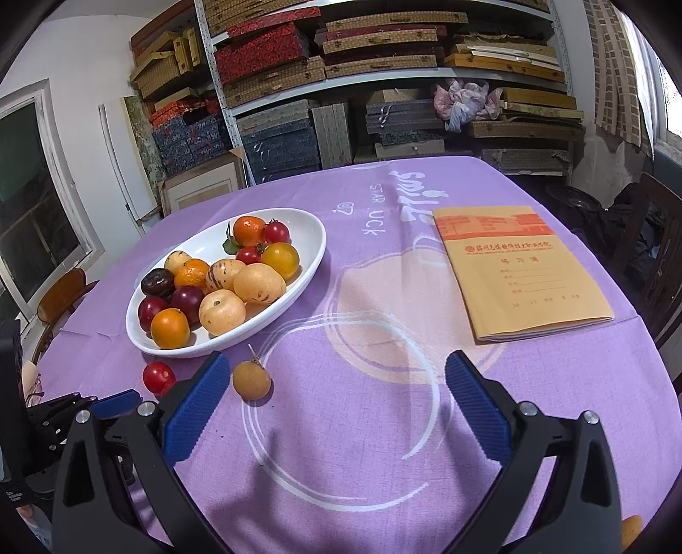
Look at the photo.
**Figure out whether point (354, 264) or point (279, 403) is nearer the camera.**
point (279, 403)

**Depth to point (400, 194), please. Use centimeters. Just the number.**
38.3

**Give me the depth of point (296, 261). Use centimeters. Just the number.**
25.0

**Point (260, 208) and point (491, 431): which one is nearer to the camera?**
point (491, 431)

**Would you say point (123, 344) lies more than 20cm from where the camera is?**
Yep.

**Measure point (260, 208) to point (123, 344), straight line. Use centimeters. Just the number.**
35.4

